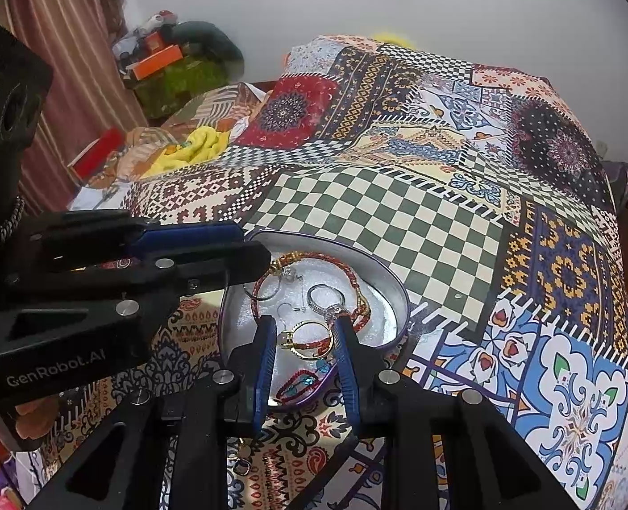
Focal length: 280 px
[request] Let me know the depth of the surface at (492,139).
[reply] ~0.385 m
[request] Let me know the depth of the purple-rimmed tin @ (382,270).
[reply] ~0.149 m
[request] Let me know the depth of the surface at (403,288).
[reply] ~0.141 m
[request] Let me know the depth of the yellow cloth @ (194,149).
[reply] ~0.527 m
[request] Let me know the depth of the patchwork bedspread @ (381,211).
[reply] ~0.212 m
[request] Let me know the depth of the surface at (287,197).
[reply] ~0.241 m
